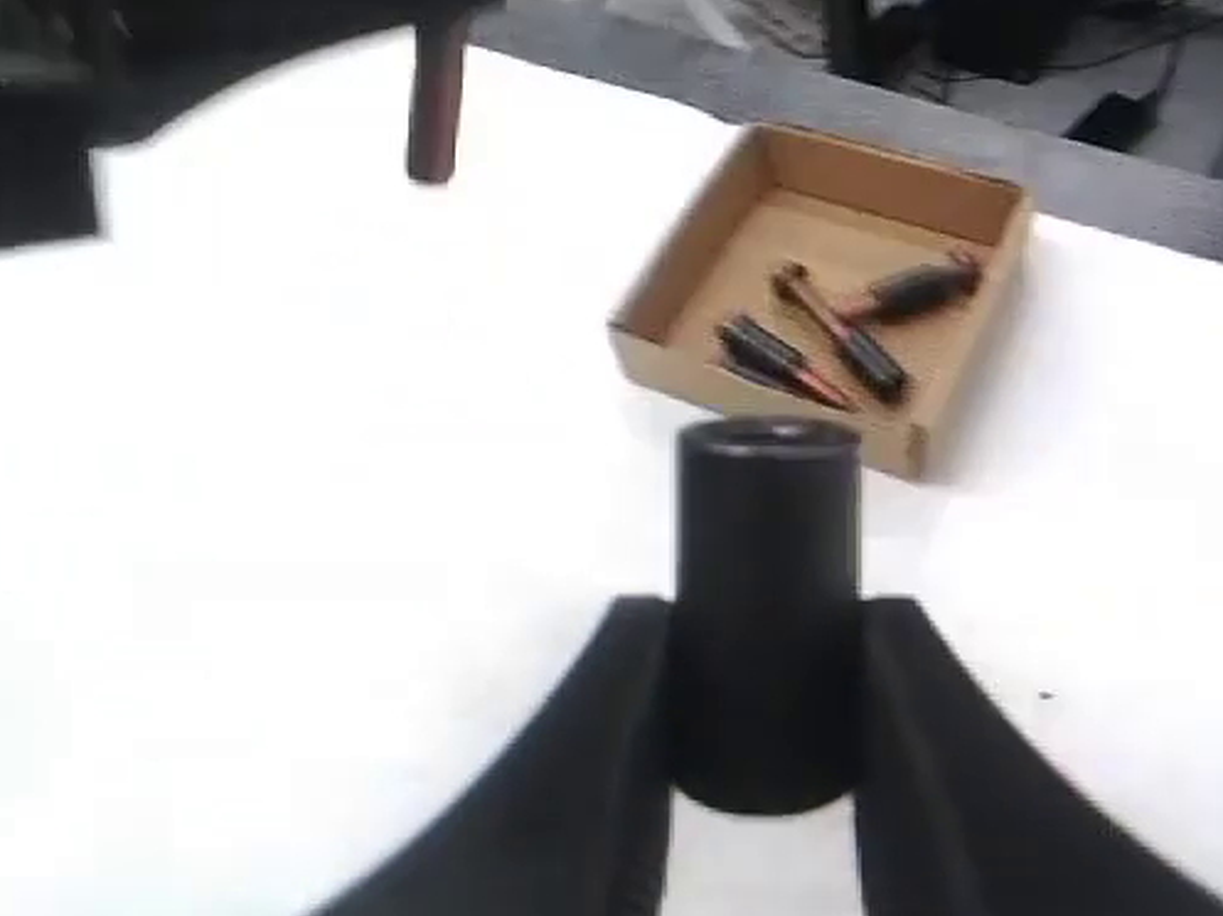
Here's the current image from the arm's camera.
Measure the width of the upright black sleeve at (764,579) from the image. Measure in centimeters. 1.8cm
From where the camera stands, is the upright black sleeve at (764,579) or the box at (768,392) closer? the upright black sleeve
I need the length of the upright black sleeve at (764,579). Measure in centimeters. 3.6cm
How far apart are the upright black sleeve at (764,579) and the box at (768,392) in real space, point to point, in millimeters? 411mm
